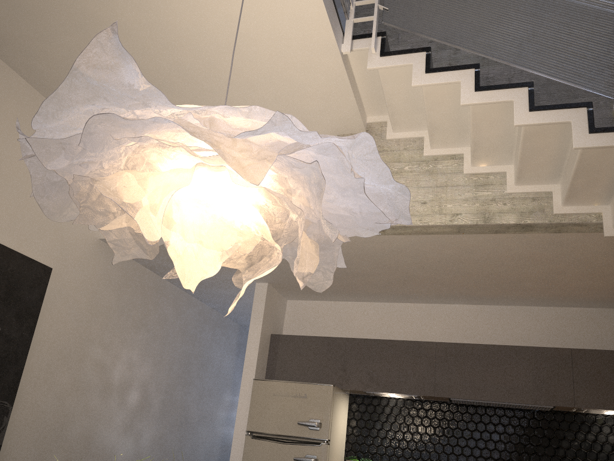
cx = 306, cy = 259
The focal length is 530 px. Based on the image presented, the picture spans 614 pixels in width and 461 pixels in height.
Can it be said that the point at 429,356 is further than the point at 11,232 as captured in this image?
Yes

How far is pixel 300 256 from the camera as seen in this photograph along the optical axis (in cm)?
150

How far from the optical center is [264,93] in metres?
3.95

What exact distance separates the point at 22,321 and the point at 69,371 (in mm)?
721

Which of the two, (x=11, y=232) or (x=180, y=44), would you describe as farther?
(x=11, y=232)

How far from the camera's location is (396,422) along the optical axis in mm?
5385

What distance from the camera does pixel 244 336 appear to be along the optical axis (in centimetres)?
801

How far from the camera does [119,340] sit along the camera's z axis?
17.1 feet

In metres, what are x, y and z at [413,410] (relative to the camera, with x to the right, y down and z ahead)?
(1.08, 1.53, 5.38)

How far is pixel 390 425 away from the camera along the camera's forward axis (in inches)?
212

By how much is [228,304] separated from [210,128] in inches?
221

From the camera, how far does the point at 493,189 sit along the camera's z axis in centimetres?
380

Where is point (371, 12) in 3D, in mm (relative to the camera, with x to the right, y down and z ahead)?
(572, -2187, 4709)

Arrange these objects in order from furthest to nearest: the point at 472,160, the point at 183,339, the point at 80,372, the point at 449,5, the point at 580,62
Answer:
the point at 183,339 > the point at 80,372 > the point at 472,160 > the point at 449,5 > the point at 580,62

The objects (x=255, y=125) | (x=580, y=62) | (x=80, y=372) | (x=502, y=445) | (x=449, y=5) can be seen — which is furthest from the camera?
(x=502, y=445)

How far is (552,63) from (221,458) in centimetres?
630

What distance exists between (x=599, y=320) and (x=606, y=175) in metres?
2.53

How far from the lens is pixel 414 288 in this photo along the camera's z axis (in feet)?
17.3

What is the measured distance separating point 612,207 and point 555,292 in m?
1.64

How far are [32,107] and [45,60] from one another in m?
0.48

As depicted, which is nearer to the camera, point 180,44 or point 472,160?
point 180,44

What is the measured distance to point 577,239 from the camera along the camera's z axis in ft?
12.5

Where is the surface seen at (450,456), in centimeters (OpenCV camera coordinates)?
(139, 190, 513)
